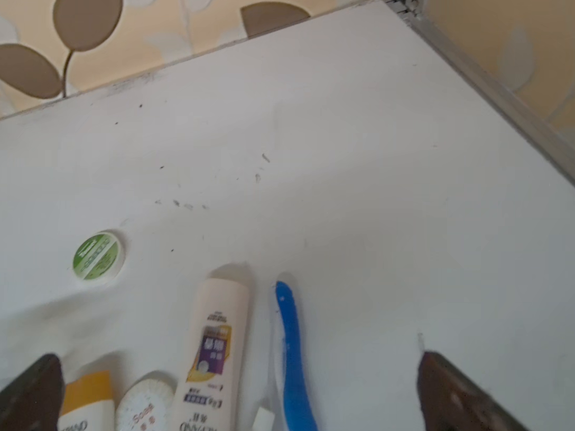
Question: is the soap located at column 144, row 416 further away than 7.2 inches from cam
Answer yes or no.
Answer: yes

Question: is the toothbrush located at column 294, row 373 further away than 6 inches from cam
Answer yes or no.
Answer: yes

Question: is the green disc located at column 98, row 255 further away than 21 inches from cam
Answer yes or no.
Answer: no

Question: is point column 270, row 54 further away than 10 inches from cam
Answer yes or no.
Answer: yes

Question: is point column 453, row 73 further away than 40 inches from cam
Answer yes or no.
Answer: no

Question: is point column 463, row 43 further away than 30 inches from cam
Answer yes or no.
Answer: no

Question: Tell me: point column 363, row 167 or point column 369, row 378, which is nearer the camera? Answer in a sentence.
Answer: Point column 369, row 378 is in front.

